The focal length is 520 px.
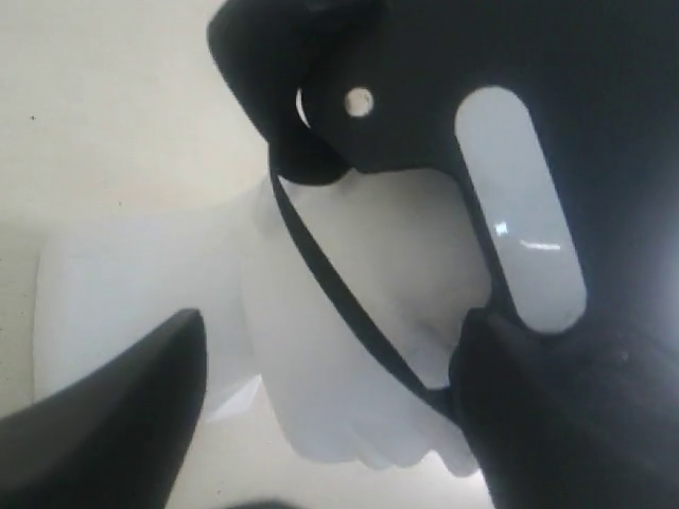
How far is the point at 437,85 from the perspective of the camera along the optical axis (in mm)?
139

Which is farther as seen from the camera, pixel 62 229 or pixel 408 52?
pixel 62 229

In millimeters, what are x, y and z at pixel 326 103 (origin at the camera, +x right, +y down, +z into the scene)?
(-3, -36, 148)

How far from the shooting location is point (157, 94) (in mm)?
497

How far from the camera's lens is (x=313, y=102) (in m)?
0.149

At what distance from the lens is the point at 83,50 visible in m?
0.448

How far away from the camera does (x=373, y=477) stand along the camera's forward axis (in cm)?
52.8

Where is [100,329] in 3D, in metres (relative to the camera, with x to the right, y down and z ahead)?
(-0.152, 0.063, 0.336)

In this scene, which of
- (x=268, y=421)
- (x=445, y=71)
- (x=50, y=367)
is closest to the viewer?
(x=445, y=71)

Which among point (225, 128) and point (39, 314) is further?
point (225, 128)

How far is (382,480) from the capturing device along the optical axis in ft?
1.757

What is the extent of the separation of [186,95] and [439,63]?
437 mm

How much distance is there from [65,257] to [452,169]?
314mm

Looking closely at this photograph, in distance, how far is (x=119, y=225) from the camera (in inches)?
15.97

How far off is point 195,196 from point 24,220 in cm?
15.2

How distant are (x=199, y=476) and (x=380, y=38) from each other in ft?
1.162

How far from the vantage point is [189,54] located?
0.556m

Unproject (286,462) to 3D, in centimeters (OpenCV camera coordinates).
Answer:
(-4.4, 20.0, 45.2)

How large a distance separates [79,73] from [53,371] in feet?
0.815

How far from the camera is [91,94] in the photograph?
437 millimetres

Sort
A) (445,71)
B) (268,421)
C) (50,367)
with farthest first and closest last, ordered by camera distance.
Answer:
(268,421) → (50,367) → (445,71)

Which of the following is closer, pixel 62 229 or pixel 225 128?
pixel 62 229

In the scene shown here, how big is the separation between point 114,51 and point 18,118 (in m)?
0.129
